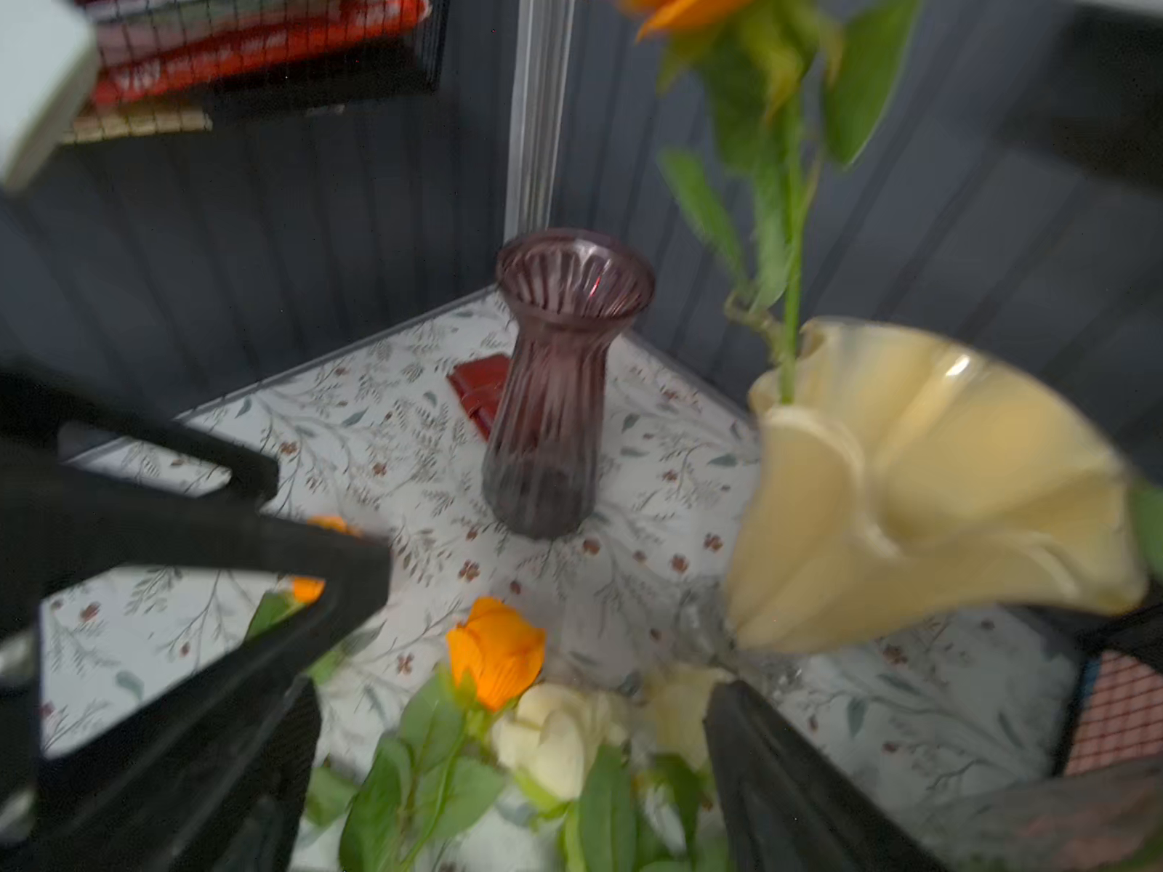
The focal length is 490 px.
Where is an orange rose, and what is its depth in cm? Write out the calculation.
Pixel: (493, 646)
Edge pixels: (460, 625), (532, 683)
Size in the image = √((532 - 460)² + (683 - 625)²) = 92 px
True size ≈ 5.6 cm
Distance = focal length · true size / size in the image = 490 · 5.6 / 92 = 29.8 cm
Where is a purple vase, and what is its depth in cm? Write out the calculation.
Pixel: (575, 283)
Edge pixels: (557, 535), (578, 230)
Size in the image = √((578 - 557)² + (535 - 230)²) = 306 px
True size ≈ 21.8 cm
Distance = focal length · true size / size in the image = 490 · 21.8 / 306 = 34.9 cm
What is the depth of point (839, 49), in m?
0.130
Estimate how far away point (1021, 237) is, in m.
0.334
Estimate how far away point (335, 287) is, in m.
0.575
